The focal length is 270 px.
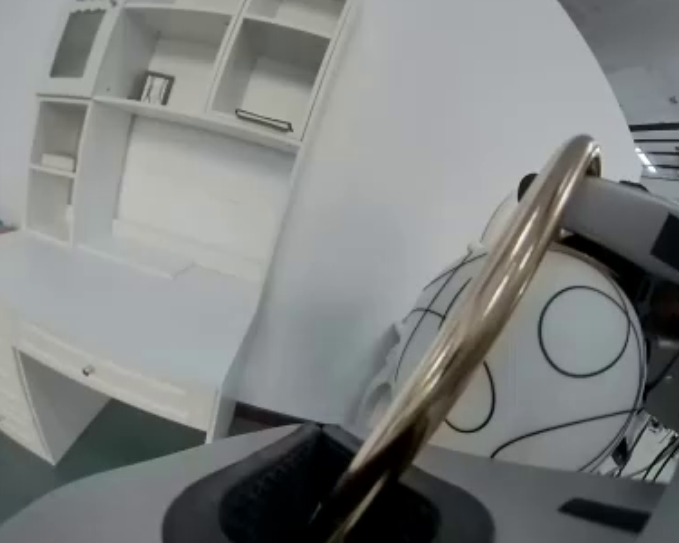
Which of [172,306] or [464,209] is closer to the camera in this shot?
[172,306]

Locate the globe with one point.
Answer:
(560, 353)

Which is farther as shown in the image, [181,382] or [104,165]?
[104,165]

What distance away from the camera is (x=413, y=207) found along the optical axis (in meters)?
1.02

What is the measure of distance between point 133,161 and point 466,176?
129.1 centimetres

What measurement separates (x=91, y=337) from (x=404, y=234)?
103.2 centimetres

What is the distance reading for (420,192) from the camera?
1.01 meters

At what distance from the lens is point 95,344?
1.462 ft

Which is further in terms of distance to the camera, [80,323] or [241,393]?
[241,393]

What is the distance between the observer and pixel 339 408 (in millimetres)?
1251

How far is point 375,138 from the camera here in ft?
3.08

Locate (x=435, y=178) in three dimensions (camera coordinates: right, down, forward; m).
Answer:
(0.365, -0.355, 0.997)

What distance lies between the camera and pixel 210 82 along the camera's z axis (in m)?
0.63

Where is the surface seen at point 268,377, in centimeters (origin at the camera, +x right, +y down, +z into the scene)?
(-31.9, 48.4, 116.2)

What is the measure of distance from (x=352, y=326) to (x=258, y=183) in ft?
2.23

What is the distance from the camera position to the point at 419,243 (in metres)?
1.06

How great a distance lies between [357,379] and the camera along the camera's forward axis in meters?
1.21

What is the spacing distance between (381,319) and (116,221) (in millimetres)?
1167
